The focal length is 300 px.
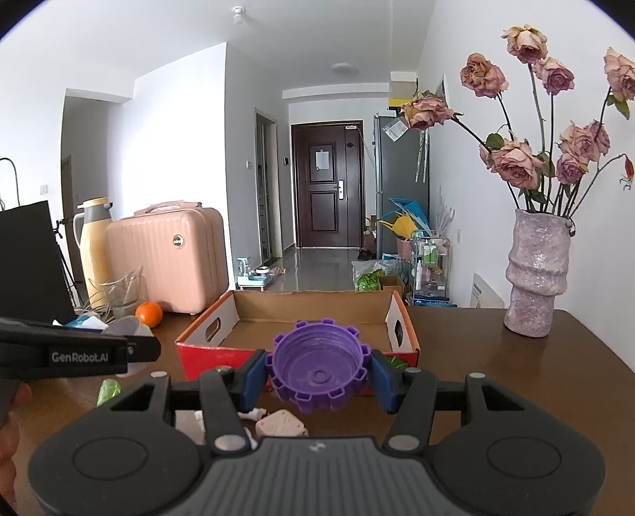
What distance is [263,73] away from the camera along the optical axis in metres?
3.19

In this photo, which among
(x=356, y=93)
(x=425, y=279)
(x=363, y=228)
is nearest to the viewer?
(x=425, y=279)

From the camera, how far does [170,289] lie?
61.4 cm

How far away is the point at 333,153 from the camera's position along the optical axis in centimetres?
449.3

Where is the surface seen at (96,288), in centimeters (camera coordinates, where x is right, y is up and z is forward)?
(-62.1, -0.4, 65.4)

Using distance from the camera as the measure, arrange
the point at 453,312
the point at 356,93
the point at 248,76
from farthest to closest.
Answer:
the point at 356,93
the point at 248,76
the point at 453,312

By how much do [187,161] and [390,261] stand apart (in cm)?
234.0

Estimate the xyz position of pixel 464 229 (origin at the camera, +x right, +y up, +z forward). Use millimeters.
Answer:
(903, 355, 1646)

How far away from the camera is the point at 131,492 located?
3.5cm

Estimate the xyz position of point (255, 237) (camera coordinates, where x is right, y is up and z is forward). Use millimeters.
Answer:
(-775, 601, 3560)

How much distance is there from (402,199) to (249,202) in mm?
1747

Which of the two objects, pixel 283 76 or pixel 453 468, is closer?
pixel 453 468

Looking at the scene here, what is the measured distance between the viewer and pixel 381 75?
331.6cm

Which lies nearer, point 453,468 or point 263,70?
point 453,468

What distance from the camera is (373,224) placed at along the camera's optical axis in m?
4.13

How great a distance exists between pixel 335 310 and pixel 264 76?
13.272 feet

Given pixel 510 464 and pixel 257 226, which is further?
pixel 257 226

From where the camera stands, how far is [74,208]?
3175mm

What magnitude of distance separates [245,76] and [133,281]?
3288 millimetres

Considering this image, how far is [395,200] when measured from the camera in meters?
2.66

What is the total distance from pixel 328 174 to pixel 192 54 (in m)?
2.90

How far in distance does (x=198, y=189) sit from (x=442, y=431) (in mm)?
3068

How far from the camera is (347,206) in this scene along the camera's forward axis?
4731 millimetres
